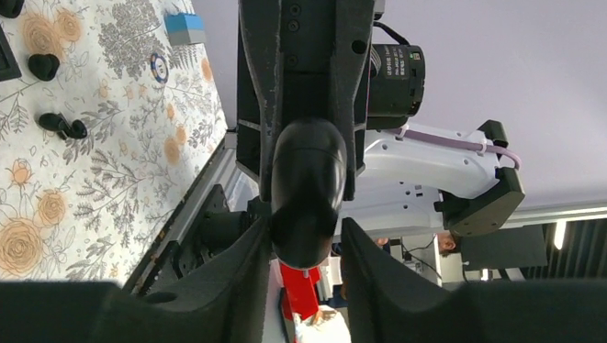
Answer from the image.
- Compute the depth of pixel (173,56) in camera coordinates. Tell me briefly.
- Pixel (173,56) sits about 575mm away.
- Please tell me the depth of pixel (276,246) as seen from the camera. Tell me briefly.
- I'd say 134mm.
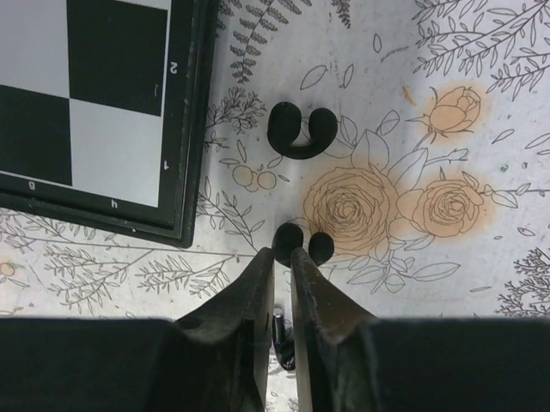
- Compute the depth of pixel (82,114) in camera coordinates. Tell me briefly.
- Pixel (82,114) sits about 139mm away.
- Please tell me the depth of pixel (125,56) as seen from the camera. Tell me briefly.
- I'd say 129mm.
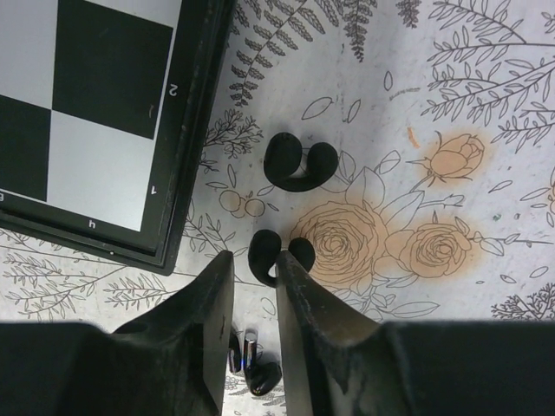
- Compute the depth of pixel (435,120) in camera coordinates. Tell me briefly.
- Pixel (435,120) sits about 139mm away.
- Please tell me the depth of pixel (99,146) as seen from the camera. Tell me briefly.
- I'd say 124mm.
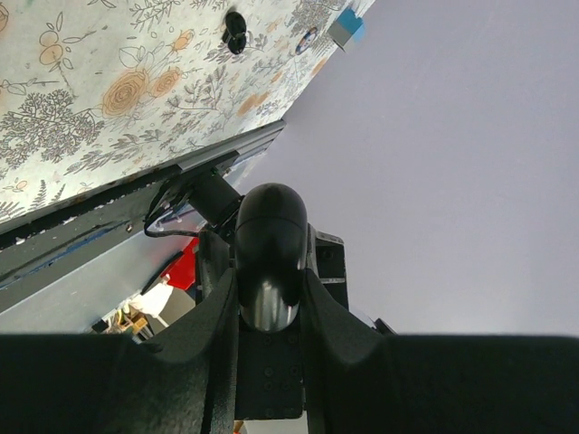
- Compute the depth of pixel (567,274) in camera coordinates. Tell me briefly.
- Pixel (567,274) sits about 735mm away.
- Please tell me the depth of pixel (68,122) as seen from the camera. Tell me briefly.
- I'd say 239mm.
